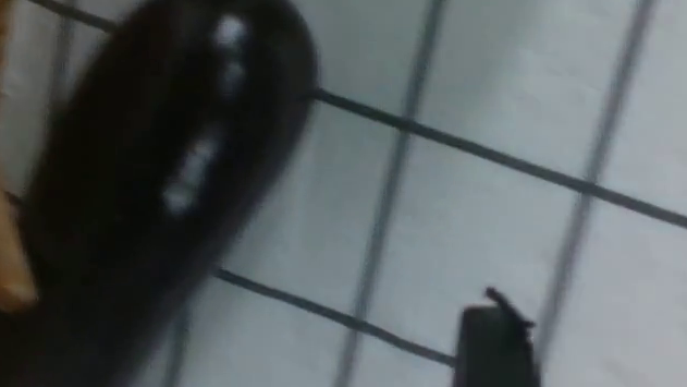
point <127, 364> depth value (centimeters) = 20
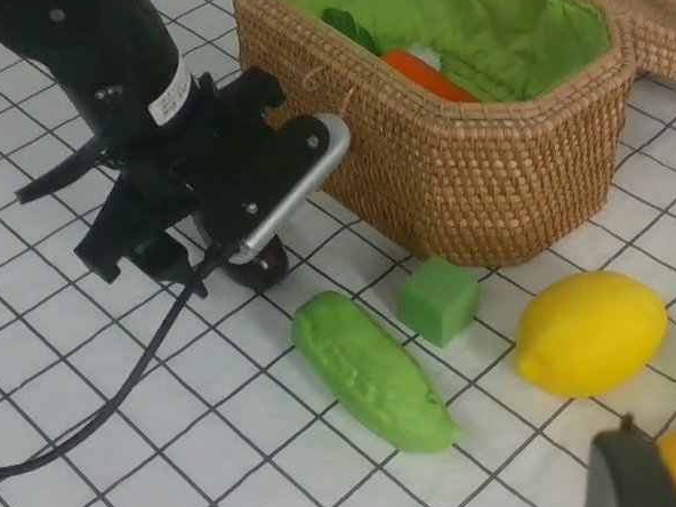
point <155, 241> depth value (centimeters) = 57
